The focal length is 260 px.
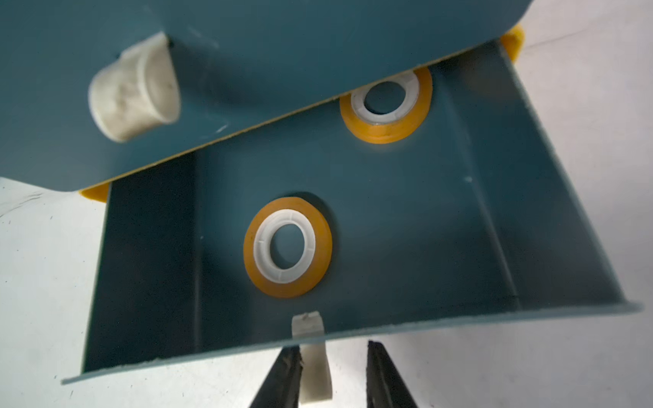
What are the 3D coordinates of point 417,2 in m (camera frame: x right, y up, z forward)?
(0.022, 0.046, 0.064)

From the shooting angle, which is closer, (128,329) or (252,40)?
(252,40)

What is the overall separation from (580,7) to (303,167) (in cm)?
18.4

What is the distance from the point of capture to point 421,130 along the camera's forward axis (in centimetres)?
14.2

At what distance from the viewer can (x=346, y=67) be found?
7.7 centimetres

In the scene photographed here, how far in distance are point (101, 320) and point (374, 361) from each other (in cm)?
12.2

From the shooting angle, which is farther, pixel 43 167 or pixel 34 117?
pixel 43 167

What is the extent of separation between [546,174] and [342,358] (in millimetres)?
118

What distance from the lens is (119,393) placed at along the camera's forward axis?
0.173m

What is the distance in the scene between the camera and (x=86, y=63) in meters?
0.065

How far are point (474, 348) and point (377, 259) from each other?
58mm

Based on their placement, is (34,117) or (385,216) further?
(385,216)

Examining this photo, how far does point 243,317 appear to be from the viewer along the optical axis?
15.1 cm

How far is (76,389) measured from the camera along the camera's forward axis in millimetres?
187

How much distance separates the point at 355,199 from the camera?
0.146m

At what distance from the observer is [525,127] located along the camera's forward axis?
8.6 cm

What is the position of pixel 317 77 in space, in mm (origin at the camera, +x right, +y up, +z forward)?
(-3, 35, 79)

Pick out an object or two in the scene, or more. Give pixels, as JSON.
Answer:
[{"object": "open bottom drawer", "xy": [552, 226]}]
